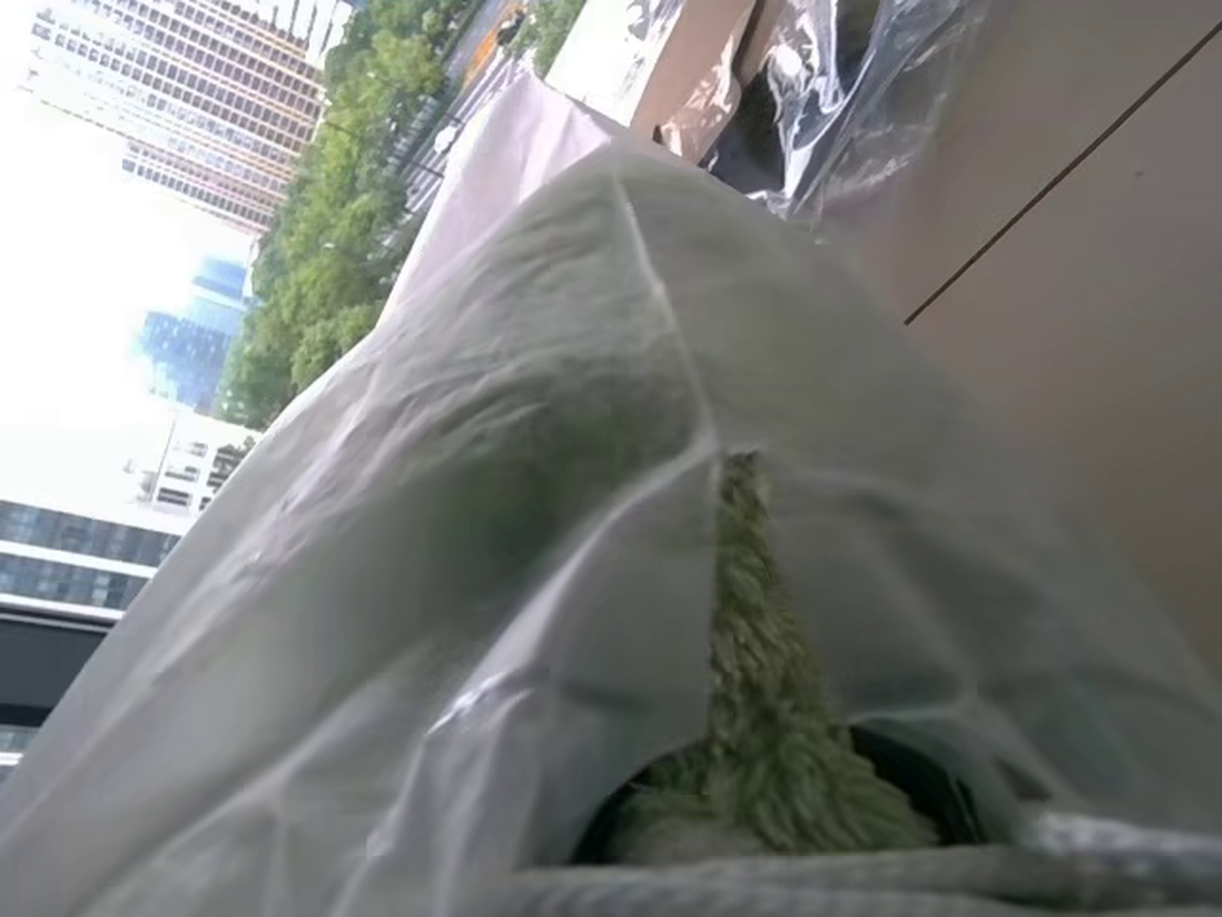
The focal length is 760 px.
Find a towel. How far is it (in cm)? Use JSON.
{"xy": [764, 767], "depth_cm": 5.8}
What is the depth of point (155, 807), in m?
0.067
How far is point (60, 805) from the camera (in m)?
0.076
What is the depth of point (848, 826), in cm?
5.6
